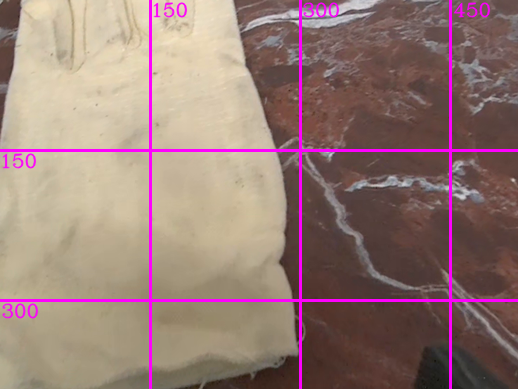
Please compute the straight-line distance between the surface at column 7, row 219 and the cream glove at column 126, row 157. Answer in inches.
2.4 in

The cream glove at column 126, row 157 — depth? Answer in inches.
8.8 in

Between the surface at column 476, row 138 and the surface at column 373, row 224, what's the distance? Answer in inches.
2.6 in

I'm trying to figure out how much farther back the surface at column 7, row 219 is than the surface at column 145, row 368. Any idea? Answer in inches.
1.1 in

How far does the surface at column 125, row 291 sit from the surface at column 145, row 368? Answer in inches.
1.1 in

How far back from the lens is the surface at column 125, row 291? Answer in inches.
7.7 in

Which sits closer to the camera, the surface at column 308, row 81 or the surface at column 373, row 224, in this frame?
The surface at column 373, row 224

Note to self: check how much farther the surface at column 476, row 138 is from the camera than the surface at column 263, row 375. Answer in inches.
1.7 in

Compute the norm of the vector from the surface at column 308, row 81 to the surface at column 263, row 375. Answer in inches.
5.3 in

